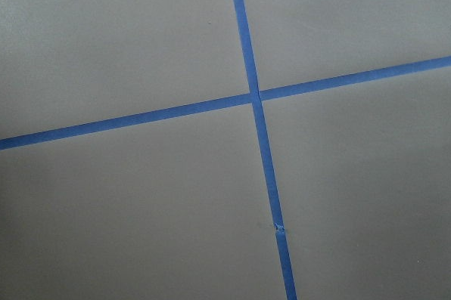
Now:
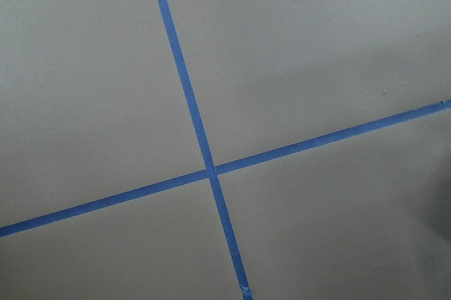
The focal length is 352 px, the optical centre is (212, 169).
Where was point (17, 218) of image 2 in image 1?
[36, 127]
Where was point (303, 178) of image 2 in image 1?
[355, 114]
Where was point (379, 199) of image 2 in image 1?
[433, 145]
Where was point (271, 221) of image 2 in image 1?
[314, 157]
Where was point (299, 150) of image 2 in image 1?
[354, 81]
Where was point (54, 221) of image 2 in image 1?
[77, 134]
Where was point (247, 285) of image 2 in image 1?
[281, 223]
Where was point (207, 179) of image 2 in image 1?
[250, 104]
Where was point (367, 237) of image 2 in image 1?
[415, 184]
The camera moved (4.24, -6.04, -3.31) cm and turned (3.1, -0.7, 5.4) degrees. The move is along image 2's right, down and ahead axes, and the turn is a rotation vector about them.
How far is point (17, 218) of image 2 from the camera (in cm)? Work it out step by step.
Match in image 1: (36, 127)
Lens distortion: small
With the camera's turn undone = (36, 127) rotated by (-3.1, 0.7, -5.4) degrees = (40, 163)
Shift in y = 163 - 218 = -55 px
Pixels from centre = 163 - 169 = -6 px
Depth = (focal length × move down - pixels from centre × move ahead) / shift = (352 × (-6.04) - (-6) × (-3.31)) / (-55) = (-2126.08 - 19.86) / (-55) = -2145.94 / (-55) = 39.0 cm
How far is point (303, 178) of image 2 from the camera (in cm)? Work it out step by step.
Match in image 1: (355, 114)
Lens distortion: small
With the camera's turn undone = (355, 114) rotated by (-3.1, 0.7, -5.4) degrees = (354, 120)
Shift in y = 120 - 178 = -58 px
Pixels from centre = 120 - 169 = -49 px
Depth = (focal length × move down - pixels from centre × move ahead) / shift = (352 × (-6.04) - (-49) × (-3.31)) / (-58) = (-2126.08 - 162.19) / (-58) = -2288.27 / (-58) = 39.5 cm
